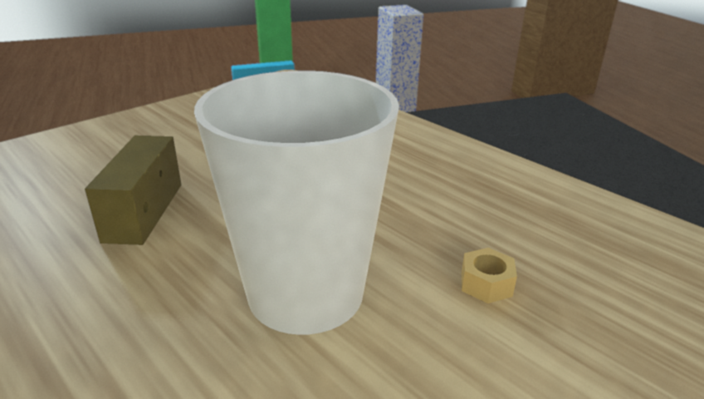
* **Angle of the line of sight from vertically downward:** 59 deg
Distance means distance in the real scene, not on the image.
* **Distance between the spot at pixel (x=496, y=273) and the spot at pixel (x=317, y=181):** 0.134 metres
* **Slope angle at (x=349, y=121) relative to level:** 83 deg
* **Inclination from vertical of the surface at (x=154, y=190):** 0 deg
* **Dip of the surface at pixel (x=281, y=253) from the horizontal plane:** 83 deg
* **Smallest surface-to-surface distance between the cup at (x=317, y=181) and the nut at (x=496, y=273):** 0.049 metres
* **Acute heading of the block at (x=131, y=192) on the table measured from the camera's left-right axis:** 87 deg
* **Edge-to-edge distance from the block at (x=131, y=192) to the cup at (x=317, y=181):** 0.070 metres
